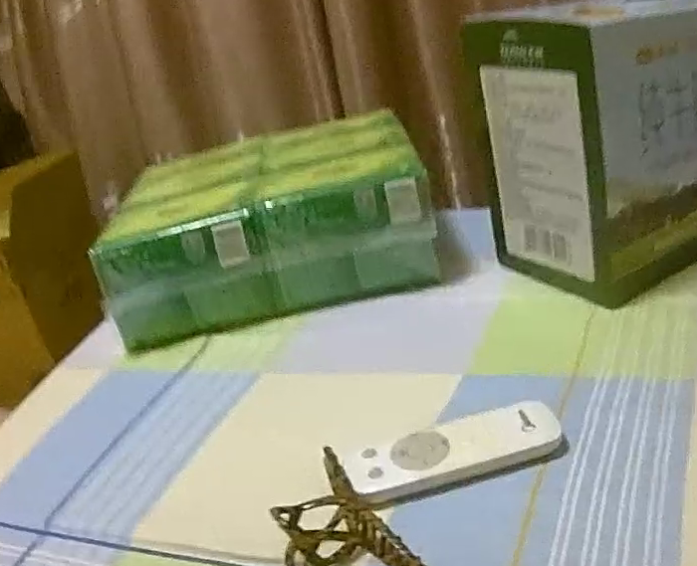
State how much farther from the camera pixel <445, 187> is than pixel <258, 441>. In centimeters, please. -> ~109 centimetres
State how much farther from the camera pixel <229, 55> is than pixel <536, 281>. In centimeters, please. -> ~104 centimetres
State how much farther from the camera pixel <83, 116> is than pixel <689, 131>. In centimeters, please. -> ~130 centimetres
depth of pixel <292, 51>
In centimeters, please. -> ~158 centimetres
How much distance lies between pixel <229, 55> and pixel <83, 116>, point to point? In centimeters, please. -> ~45 centimetres
